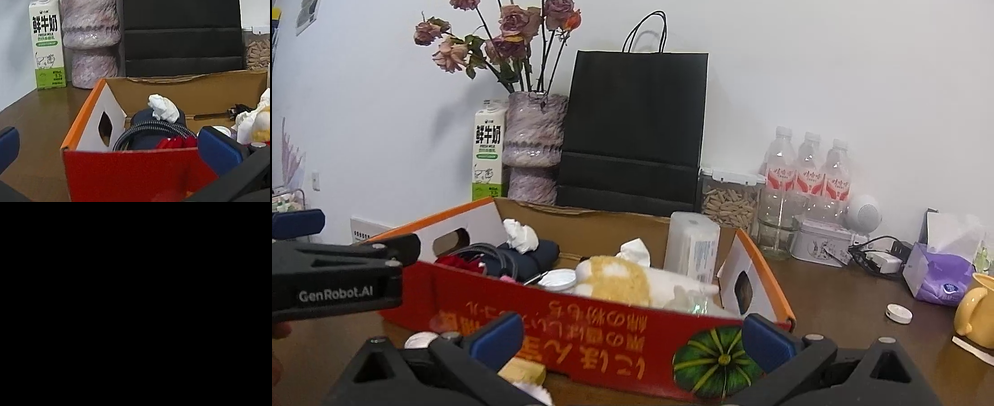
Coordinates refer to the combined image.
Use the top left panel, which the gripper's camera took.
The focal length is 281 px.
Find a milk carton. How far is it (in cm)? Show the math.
Position in the image: (46, 39)
Edges: (31, 41), (61, 38)
Size in pixels = sqrt((61 - 31)^2 + (41 - 38)^2) = 30 px
Physical size: about 7.4 cm
Depth = focal length * physical size / size in pixels = 281 * 7.4 / 30 = 69.3 cm
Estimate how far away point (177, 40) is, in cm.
59.1
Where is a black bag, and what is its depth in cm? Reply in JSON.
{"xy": [181, 4], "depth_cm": 58.1}
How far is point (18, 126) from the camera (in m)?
0.438
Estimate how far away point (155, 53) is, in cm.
60.4
